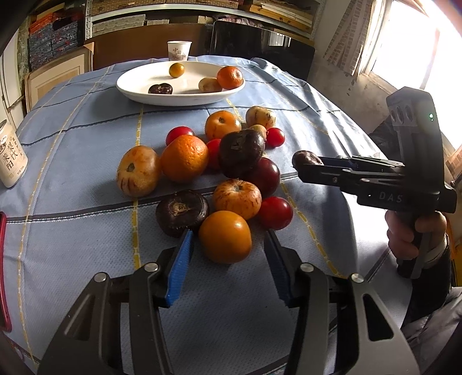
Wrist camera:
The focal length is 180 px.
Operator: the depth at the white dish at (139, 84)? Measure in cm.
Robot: About 29.1 centimetres.
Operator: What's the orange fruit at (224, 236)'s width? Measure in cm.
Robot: About 3.4 centimetres.
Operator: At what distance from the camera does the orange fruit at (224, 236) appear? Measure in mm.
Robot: About 111 millimetres.
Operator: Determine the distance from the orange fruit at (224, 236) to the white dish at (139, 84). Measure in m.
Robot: About 0.363 metres.
